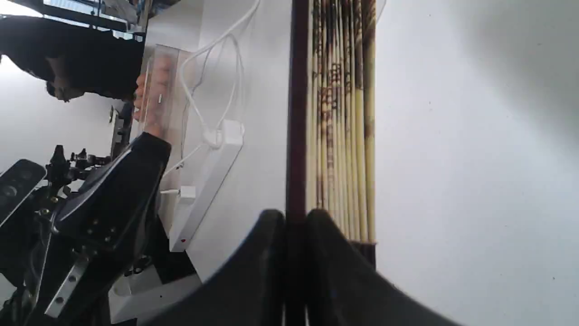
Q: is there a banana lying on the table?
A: no, there's no banana
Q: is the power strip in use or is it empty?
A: in use, cable plugged in
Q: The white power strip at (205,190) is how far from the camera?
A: Approx. 0.803m
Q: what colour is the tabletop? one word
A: white
